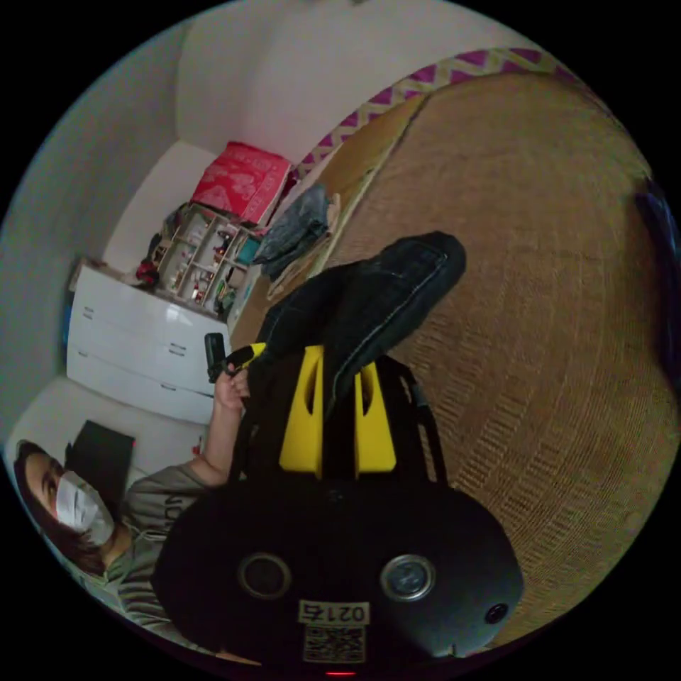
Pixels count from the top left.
Question: how far between point 184,262 and point 502,364
In m, please.
Answer: ~2.91 metres.

Question: Checking: how far is point 502,364 from my camera right now in m?
Answer: ~0.15 metres.

Question: Point 184,435 vs point 401,204: is the first one farther from the camera? True or false?
Answer: True.

Question: What depth does the camera see point 184,262 at in m?
Answer: ~1.89 metres.

